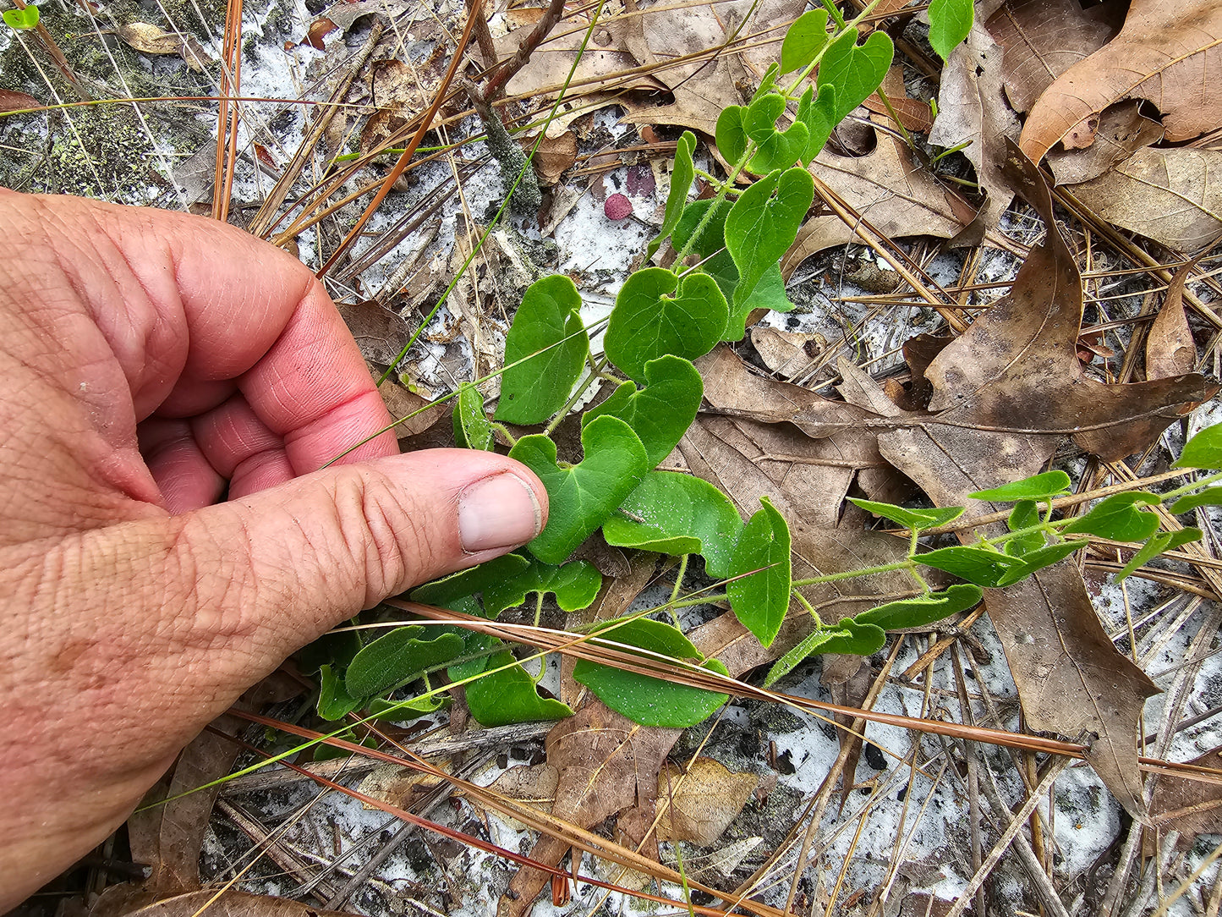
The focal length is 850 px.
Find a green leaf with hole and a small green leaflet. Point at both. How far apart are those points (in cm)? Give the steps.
Green leaf with hole: at (769, 577), depth ≈ 15.2 cm
Small green leaflet: at (647, 687), depth ≈ 16.3 cm
Offset across the image ≈ 3.1 cm
Depth offset = 16.3 - 15.2 = 1.1 cm
Total distance = √(offset across the image² + depth offset²) = √(3.1² + 1.1²) = 3.3 cm
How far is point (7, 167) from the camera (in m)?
0.209
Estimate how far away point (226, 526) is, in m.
0.134
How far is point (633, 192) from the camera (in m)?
0.207
